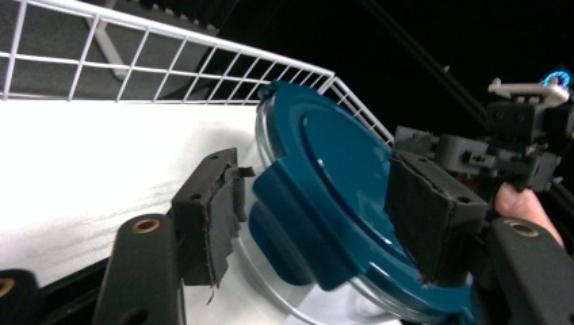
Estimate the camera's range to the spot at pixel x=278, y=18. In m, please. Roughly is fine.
1.27 m.
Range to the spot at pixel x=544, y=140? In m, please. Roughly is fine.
0.26 m.
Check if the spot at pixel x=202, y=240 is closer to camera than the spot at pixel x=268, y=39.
Yes.
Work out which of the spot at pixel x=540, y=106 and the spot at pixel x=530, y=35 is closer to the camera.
The spot at pixel x=540, y=106.
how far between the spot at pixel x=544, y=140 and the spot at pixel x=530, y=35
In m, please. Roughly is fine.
0.92 m.
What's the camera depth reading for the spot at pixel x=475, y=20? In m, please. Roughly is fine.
0.97 m.
